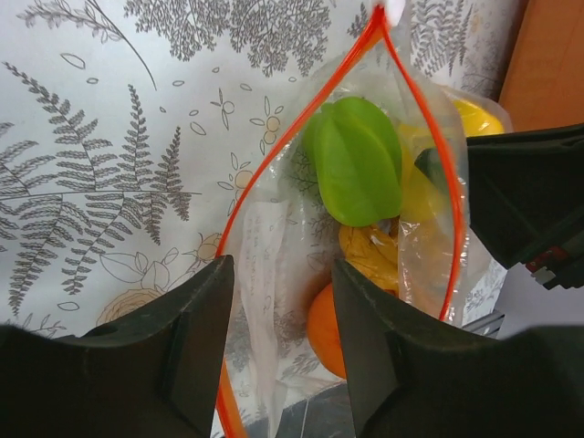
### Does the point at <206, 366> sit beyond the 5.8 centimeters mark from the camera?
Yes

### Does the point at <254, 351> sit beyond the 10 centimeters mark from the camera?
Yes

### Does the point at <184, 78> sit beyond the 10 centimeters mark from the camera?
Yes

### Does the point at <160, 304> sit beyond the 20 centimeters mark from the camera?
No

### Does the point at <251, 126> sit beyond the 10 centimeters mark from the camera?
Yes

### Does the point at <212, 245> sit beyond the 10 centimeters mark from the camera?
Yes

